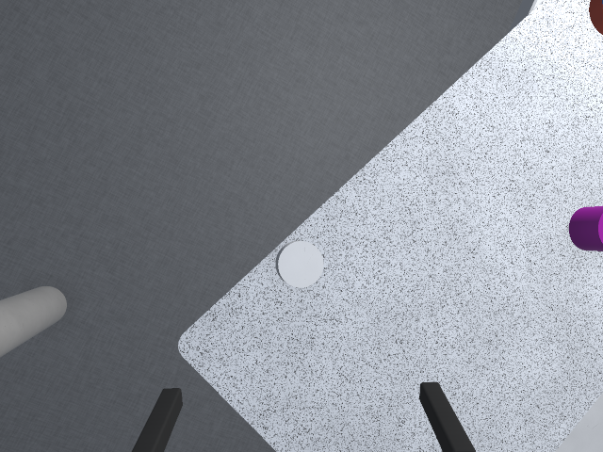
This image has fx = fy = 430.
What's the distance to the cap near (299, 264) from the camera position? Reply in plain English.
I'd estimate 36.0 cm.
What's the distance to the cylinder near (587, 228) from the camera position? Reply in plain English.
I'd estimate 41.9 cm.
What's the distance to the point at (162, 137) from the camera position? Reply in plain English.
I'd estimate 103.2 cm.
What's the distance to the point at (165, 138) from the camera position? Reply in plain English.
I'd estimate 103.3 cm.
